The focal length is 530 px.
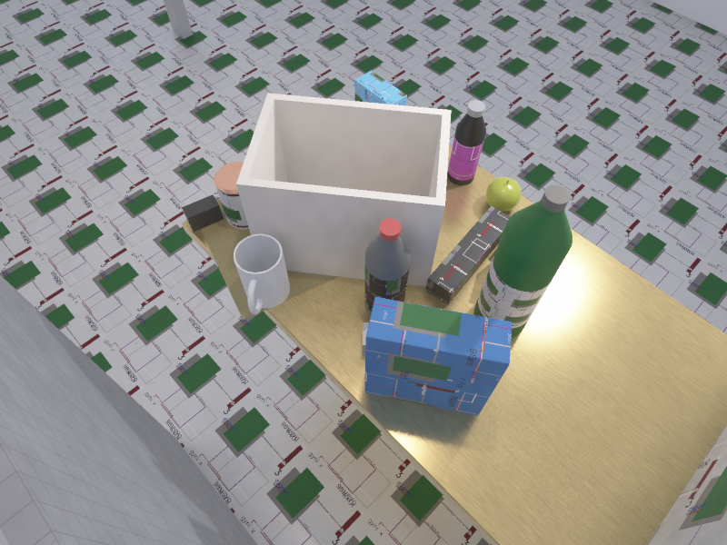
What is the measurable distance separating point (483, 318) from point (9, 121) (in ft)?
8.021

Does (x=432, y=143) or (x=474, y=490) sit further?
(x=432, y=143)

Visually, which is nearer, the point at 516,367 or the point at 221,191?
the point at 516,367

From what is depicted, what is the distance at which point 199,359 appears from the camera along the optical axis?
170.3cm

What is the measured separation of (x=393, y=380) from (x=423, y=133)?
1.338ft

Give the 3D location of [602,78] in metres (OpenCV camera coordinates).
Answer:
(1.117, -0.905, 2.467)

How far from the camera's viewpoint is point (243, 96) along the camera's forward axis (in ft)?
7.825

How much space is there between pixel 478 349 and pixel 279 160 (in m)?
0.507

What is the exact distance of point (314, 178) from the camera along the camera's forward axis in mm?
1007

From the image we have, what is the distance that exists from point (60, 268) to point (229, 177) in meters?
1.299

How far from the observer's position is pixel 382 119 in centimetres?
86.5

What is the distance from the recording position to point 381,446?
1.558 metres

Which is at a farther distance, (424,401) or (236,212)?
(236,212)

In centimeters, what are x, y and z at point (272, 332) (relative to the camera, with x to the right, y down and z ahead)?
(-30.3, 20.0, 175.5)

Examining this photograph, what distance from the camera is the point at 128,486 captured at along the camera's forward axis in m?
0.539

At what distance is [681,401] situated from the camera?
818 mm

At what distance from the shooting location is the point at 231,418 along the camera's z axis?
1.601m
